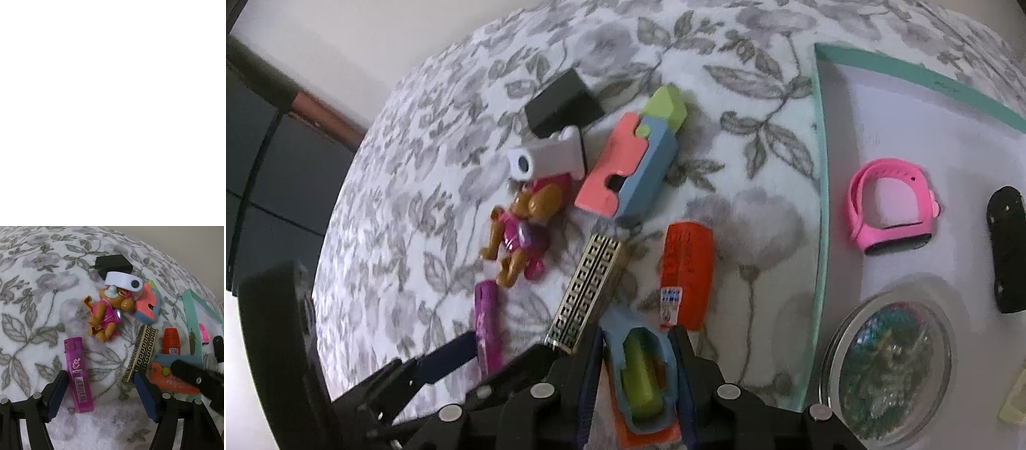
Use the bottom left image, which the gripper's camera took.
1. How wide is the purple lighter at (78, 377) from the gripper's point of view?
a) 40 mm b) 19 mm
b
2. How far is the purple lighter at (78, 377) from me, looking through this camera?
a) 202 mm b) 357 mm c) 114 mm
c
